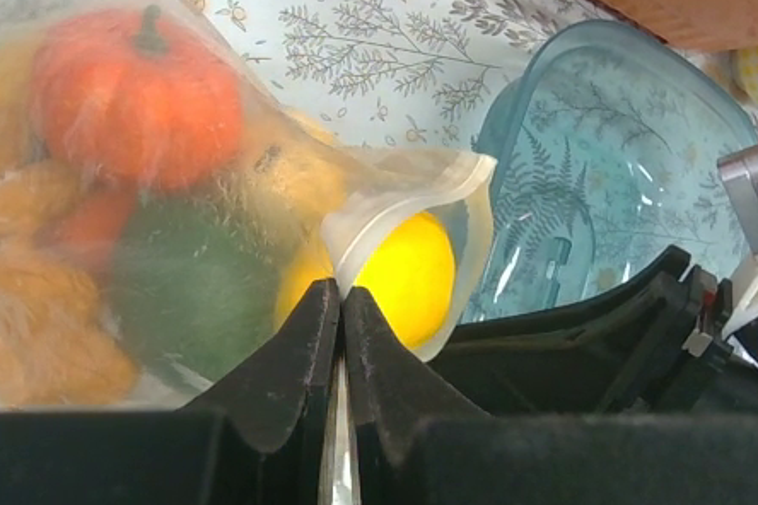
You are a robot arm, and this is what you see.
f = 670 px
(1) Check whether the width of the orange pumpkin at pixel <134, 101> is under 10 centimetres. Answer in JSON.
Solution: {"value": true}
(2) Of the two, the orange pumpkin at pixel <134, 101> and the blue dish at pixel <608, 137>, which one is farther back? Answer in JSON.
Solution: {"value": "blue dish"}
